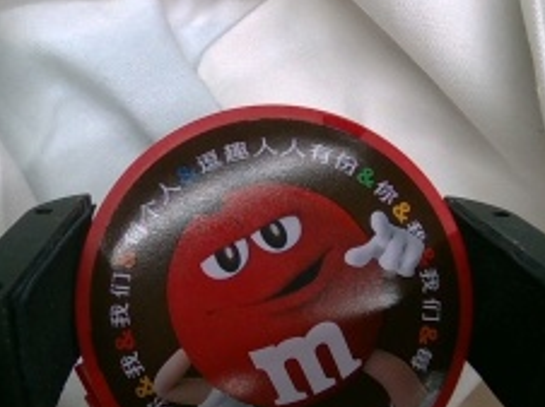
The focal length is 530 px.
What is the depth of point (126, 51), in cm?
18.1
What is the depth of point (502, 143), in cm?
16.6
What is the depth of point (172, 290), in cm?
8.1
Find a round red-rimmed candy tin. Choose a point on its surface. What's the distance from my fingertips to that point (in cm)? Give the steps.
Where the fingertips would meet: pixel (278, 240), depth: about 11.2 cm
Round red-rimmed candy tin: pixel (276, 309), depth: about 8.1 cm
Forward = object depth - fingertip depth = 8.1 - 11.2 = -3.1 cm
Right of the fingertips: about -0.3 cm
Down from the fingertips: about 1.0 cm
Straight-line distance = sqrt(forward^2 + right^2 + down^2) = sqrt((-3.1)^2 + (-0.3)^2 + 1.0^2) = 3.3 cm
